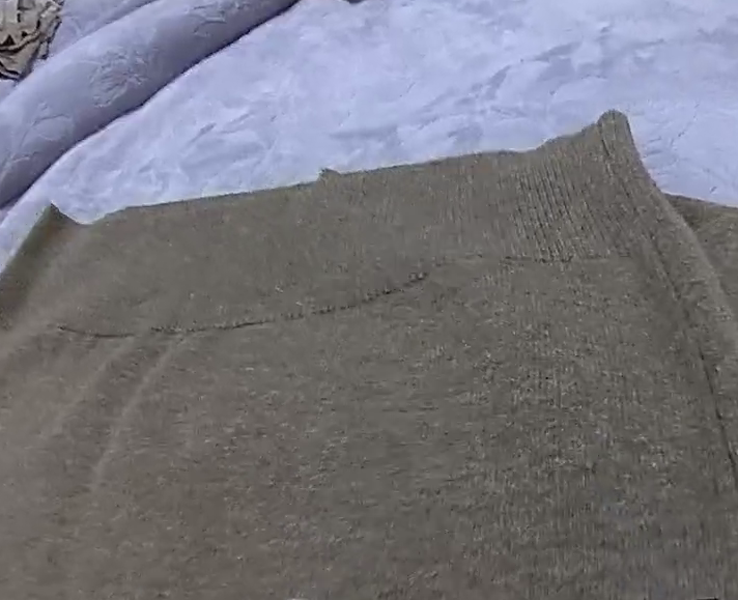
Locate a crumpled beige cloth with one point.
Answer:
[12, 32]

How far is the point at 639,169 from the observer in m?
0.22

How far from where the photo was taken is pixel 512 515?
148 mm

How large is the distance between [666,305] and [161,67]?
503 millimetres

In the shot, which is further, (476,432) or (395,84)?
(395,84)

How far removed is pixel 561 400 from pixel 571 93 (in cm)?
17.9

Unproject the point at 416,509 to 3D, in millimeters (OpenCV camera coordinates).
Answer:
(12, 55, 161)

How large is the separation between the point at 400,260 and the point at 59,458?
159 mm

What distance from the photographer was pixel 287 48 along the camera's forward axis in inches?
18.41

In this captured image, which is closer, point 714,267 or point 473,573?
point 473,573

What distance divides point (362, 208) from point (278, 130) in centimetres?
11.5

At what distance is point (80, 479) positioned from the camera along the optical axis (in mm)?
222

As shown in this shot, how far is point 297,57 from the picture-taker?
0.44m

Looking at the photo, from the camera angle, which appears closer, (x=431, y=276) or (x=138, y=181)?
(x=431, y=276)

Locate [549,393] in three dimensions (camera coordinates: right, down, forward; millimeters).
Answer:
(50, 25, 171)

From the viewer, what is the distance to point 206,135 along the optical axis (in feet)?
1.26

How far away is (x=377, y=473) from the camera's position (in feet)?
0.57

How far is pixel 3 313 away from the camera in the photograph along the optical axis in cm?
33.4
